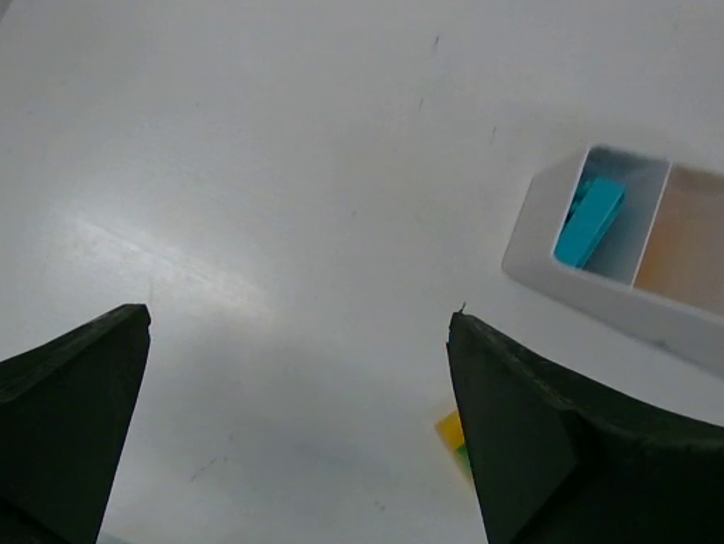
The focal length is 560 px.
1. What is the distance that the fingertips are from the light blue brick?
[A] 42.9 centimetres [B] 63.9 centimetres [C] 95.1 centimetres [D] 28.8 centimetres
D
